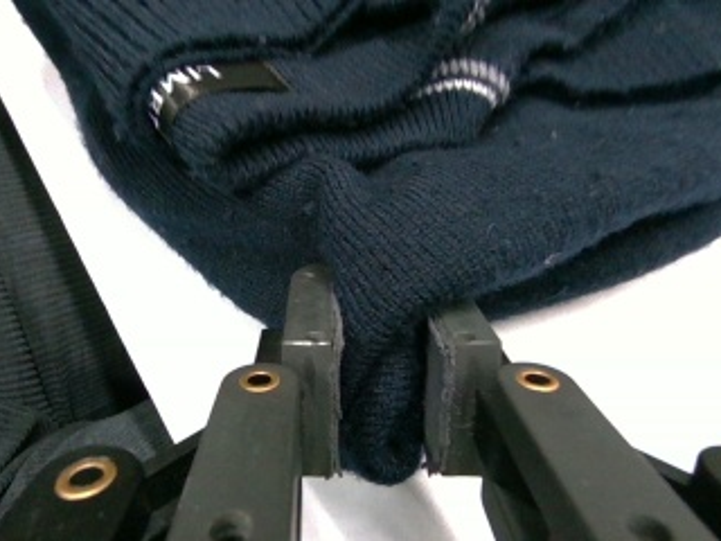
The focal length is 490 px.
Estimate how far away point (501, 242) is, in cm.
8.4
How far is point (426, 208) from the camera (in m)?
0.086
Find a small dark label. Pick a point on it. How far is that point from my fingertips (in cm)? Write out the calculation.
Where the fingertips would meet: pixel (366, 298), depth ≈ 11.2 cm
Small dark label: pixel (194, 82), depth ≈ 9.3 cm
Ahead = object depth - fingertip depth = 9.3 - 11.2 = -1.9 cm
Right of the fingertips ≈ -3.4 cm
Down from the fingertips ≈ -4.2 cm
Total distance = sqrt(ahead^2 + right^2 + down^2) = sqrt((-1.9)^2 + (-3.4)^2 + (-4.2)^2) = 5.7 cm
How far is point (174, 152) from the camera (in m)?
0.102
